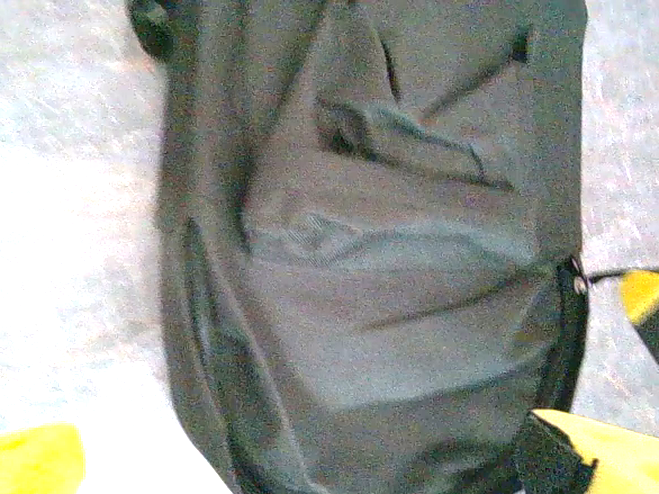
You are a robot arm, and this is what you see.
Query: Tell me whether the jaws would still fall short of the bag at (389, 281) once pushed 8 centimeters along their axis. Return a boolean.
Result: True
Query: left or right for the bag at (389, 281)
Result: Right, judging by the image.
